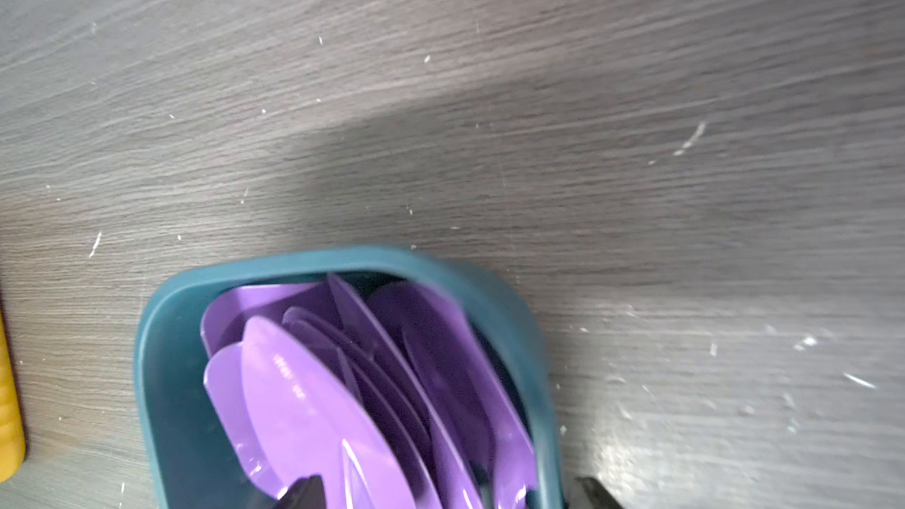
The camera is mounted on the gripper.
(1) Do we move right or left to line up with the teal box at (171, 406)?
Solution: left
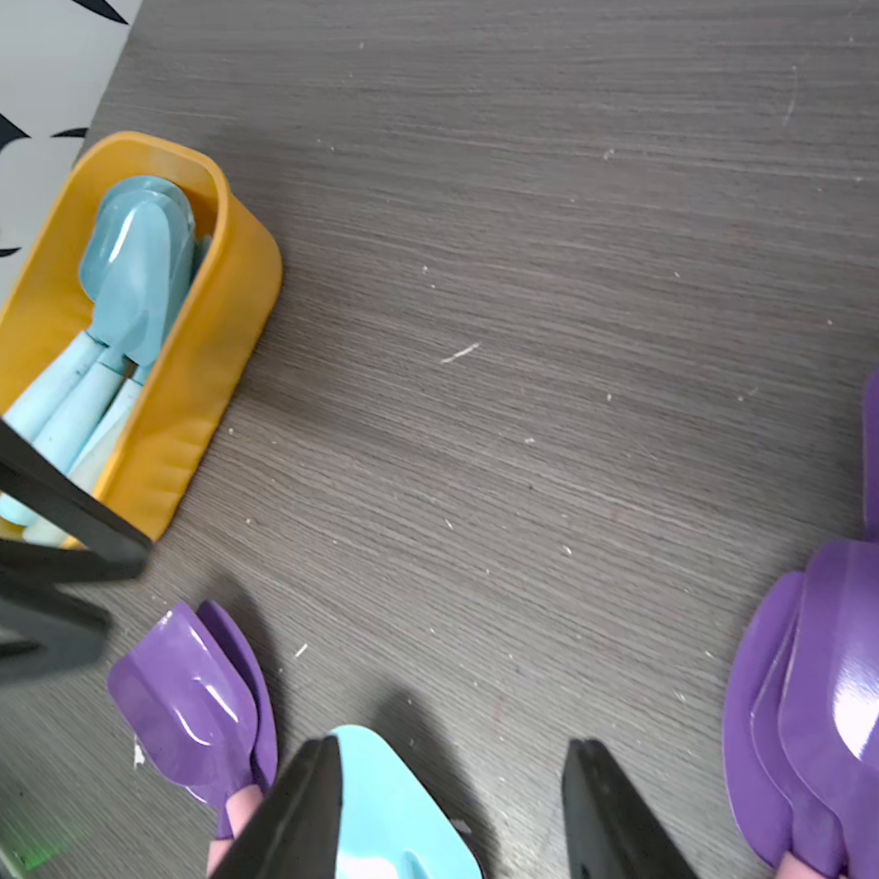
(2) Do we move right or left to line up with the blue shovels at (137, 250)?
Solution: left
